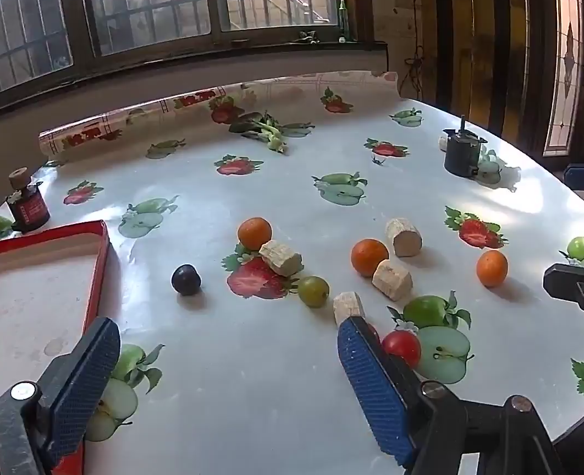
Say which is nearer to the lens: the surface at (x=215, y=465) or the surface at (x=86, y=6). surface at (x=215, y=465)
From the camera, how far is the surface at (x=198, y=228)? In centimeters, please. 39.1
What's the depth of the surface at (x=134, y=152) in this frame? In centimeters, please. 61.9
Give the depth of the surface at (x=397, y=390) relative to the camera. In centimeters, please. 7.8
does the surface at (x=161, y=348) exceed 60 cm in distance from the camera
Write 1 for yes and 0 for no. 0
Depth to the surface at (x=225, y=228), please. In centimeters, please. 38.9
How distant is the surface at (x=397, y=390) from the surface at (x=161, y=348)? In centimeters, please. 22.4
